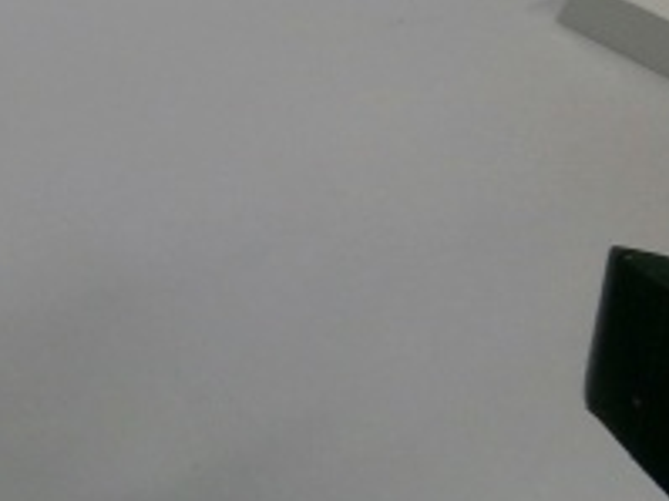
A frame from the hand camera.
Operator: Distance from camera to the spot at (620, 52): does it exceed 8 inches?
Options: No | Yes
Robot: Yes
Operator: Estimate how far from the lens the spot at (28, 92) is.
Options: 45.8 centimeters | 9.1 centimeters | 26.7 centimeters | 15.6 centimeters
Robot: 26.7 centimeters
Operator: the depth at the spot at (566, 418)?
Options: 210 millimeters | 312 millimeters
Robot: 210 millimeters
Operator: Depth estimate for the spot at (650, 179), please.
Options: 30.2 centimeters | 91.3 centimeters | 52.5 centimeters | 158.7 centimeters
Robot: 30.2 centimeters
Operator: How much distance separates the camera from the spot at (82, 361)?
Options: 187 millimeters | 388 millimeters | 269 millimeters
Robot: 187 millimeters
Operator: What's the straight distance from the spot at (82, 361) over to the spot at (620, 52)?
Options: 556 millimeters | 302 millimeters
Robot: 302 millimeters
